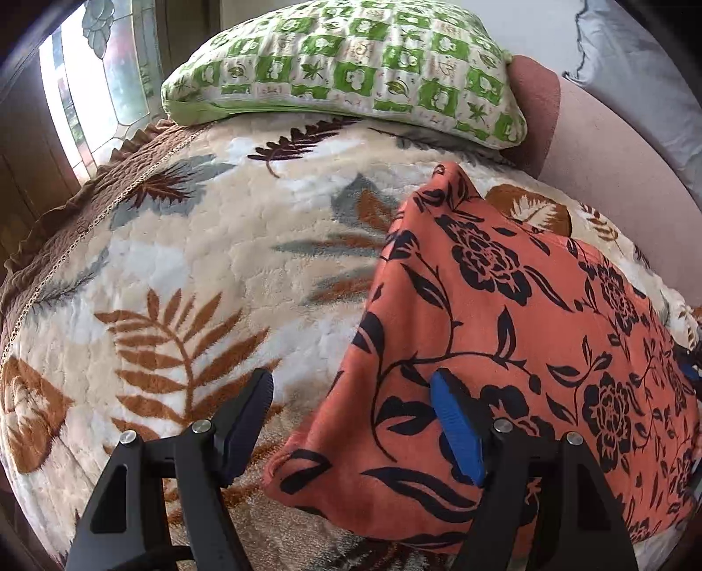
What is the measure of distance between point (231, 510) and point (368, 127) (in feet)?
1.188

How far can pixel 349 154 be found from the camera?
0.810 ft

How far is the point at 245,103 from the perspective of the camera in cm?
25.5

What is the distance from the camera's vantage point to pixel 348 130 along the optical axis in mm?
273

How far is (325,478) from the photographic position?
83 mm

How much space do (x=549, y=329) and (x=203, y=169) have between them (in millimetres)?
345

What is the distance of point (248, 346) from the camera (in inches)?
5.36

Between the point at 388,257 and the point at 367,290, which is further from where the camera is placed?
the point at 367,290

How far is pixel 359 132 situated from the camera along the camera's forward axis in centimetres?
27.0

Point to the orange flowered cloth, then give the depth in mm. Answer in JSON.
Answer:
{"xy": [504, 316], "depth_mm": 139}

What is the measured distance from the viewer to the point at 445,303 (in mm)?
133

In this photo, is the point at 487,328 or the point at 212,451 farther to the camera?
the point at 487,328

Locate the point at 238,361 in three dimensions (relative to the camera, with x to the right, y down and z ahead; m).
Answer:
(-0.058, 0.031, 0.131)

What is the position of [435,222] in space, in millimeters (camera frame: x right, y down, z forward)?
(55, -51, 163)

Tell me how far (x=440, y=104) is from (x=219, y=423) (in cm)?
33.3

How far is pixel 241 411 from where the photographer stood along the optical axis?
81 mm

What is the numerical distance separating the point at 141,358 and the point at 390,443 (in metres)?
0.145

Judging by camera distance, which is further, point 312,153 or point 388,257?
point 312,153
